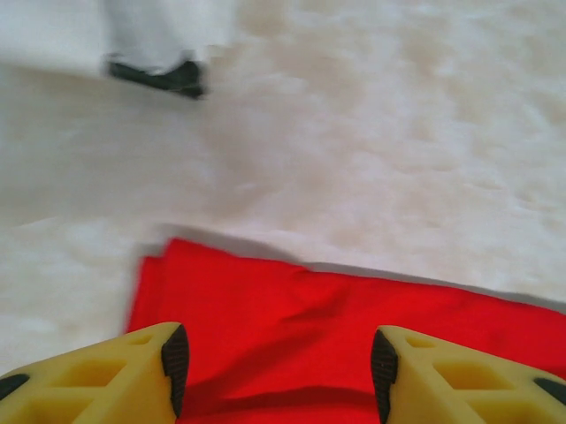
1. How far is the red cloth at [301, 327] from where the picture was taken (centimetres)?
21.5 centimetres
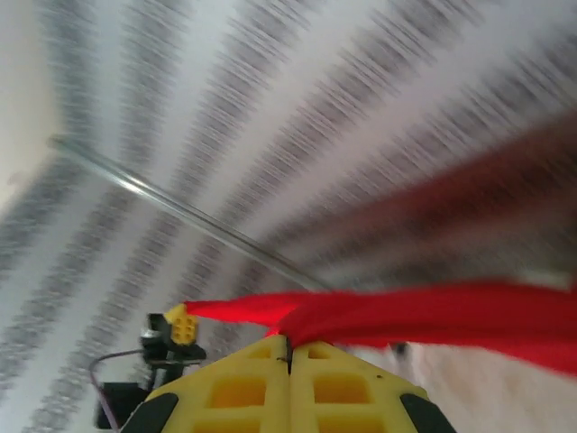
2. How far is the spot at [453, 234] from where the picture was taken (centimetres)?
66.1 centimetres
